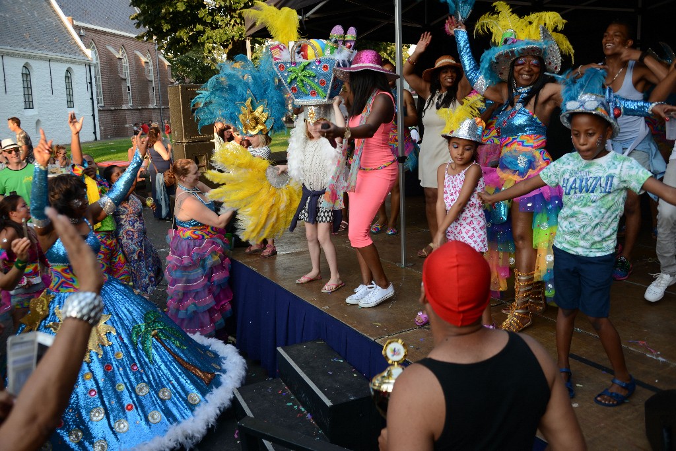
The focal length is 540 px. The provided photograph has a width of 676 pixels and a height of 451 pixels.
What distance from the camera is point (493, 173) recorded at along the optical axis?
3.73 metres

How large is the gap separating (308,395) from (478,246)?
136 cm

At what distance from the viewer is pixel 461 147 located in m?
3.21

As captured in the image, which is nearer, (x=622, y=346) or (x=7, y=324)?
(x=622, y=346)

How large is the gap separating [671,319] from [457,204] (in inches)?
61.6

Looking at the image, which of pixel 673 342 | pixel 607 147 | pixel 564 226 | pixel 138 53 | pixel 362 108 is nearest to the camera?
pixel 564 226

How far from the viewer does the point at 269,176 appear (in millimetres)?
4797

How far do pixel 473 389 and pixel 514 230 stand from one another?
2388 millimetres

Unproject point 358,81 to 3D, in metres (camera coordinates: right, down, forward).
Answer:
(0.14, -1.00, 3.75)

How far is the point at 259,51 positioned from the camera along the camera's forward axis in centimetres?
508

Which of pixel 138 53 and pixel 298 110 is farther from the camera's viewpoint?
pixel 138 53

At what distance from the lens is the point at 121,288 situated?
3652mm

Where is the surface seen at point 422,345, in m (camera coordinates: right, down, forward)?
(0.50, 0.72, 3.23)

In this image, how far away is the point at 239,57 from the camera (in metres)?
5.25

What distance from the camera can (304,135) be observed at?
4.42 metres

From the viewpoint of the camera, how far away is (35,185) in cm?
302

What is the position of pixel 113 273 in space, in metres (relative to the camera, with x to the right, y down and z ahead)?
(-1.87, 0.39, 4.47)

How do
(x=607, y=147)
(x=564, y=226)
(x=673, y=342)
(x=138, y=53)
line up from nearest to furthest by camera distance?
1. (x=564, y=226)
2. (x=673, y=342)
3. (x=607, y=147)
4. (x=138, y=53)

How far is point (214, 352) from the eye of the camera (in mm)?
4230

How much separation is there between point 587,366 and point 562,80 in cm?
169

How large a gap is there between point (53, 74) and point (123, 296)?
1308 inches

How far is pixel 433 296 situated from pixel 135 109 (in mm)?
41741
